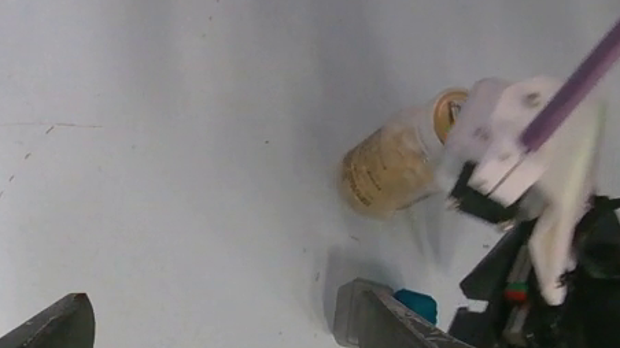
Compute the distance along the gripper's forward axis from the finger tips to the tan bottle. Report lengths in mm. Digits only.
155
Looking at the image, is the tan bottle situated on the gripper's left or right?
right
